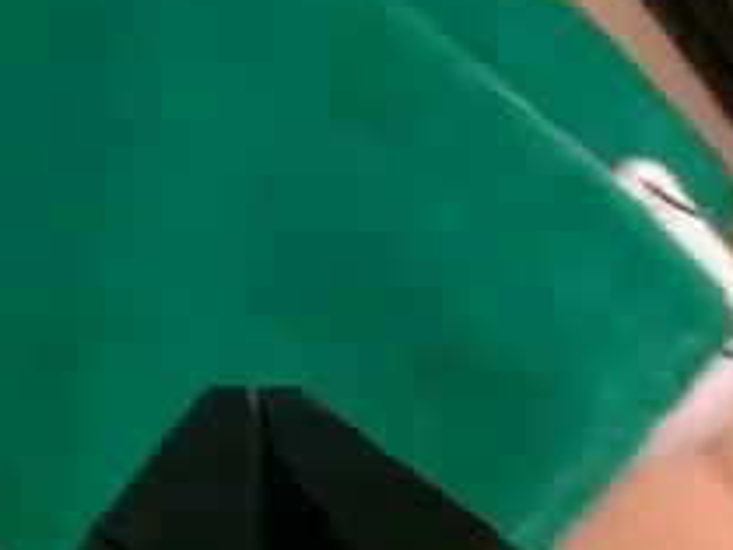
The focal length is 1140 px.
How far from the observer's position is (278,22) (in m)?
0.192

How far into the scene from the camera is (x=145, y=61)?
0.186 meters

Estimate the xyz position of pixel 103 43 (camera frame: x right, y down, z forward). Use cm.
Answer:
(-4.4, -3.8, 18.4)

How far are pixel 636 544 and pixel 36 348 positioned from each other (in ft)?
0.367

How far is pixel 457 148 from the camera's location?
0.200 meters

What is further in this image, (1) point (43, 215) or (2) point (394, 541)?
(1) point (43, 215)

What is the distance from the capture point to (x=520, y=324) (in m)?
0.202

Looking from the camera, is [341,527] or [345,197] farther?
[345,197]

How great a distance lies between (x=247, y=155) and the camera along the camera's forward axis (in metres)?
0.190

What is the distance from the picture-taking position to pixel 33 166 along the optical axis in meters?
0.181

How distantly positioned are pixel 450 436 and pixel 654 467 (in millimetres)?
42

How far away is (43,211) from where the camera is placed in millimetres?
181

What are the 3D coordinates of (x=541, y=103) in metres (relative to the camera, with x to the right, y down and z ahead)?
(0.030, -0.030, 0.207)

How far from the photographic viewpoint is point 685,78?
217mm

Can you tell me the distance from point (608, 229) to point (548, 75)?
2.9 cm

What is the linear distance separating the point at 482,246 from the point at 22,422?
83mm

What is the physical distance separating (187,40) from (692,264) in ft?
0.314

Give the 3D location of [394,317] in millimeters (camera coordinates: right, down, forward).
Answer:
(4, 7, 197)

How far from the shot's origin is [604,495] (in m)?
0.213

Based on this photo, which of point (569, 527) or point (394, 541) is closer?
point (394, 541)
